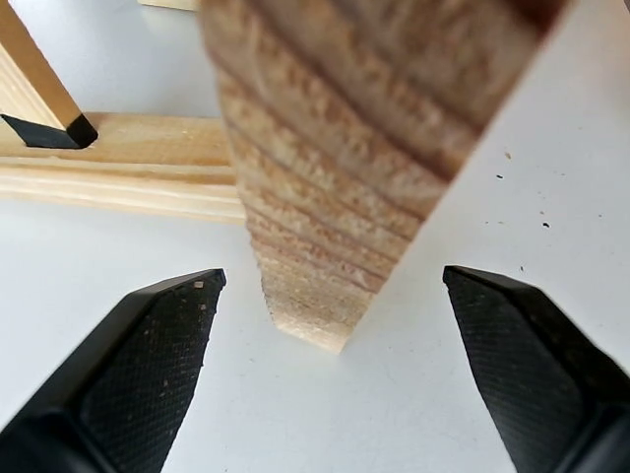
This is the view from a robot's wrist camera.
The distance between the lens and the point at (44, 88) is 0.11 m.
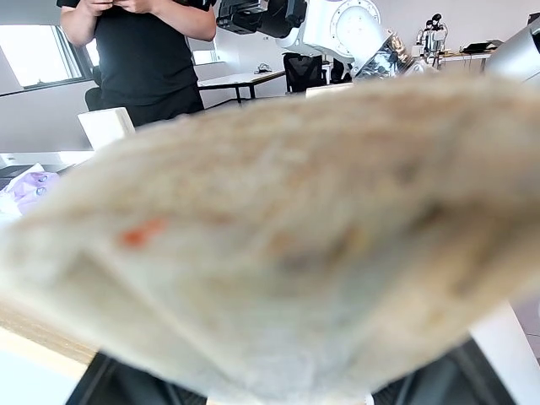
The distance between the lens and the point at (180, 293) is 0.05 m.
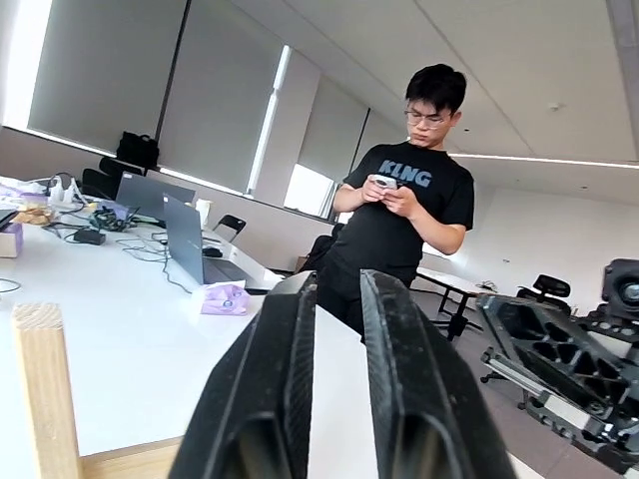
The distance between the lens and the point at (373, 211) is 1.15 m.
